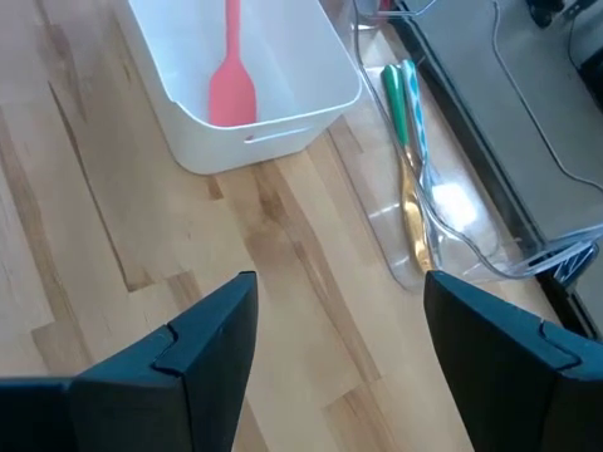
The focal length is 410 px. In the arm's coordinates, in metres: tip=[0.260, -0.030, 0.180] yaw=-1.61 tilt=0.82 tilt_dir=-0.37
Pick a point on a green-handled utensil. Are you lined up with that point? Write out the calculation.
Green-handled utensil: pixel (393, 86)
Going straight down, the gripper lands at: (233, 355)
Gap right in the image ≈ 0.143 m
Gap up in the image ≈ 0.273 m
Image right, in the arm's axes = (cos(yaw), sin(yaw)) = (cos(-1.61), sin(-1.61)) = (-0.039, -0.999)
Image up, in the arm's axes = (-sin(yaw), cos(yaw)) = (0.999, -0.039)
Move = gap right * image right + gap up * image up = 0.143 * (-0.039, -0.999) + 0.273 * (0.999, -0.039) = (0.267, -0.154) m
Target = tip + move = (0.260, -0.030) + (0.267, -0.154) = (0.527, -0.184) m
Distance to move = sqrt(0.267^2 + (-0.154)^2) = 0.308 m
Lined up (within 0.02 m)? 0.308 >= 0.02, so no
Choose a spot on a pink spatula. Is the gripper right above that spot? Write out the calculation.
Pink spatula: pixel (231, 96)
Going straight down, the gripper lands at: (233, 355)
Gap right in the image ≈ -0.022 m
Gap up in the image ≈ 0.195 m
Image right, in the arm's axes = (cos(yaw), sin(yaw)) = (cos(-1.61), sin(-1.61)) = (-0.039, -0.999)
Image up, in the arm's axes = (-sin(yaw), cos(yaw)) = (0.999, -0.039)
Move = gap right * image right + gap up * image up = -0.022 * (-0.039, -0.999) + 0.195 * (0.999, -0.039) = (0.196, 0.014) m
Target = tip + move = (0.260, -0.030) + (0.196, 0.014) = (0.456, -0.016) m
Distance to move = sqrt(0.196^2 + 0.014^2) = 0.196 m
Lined up (within 0.02 m)? 0.196 >= 0.02, so no
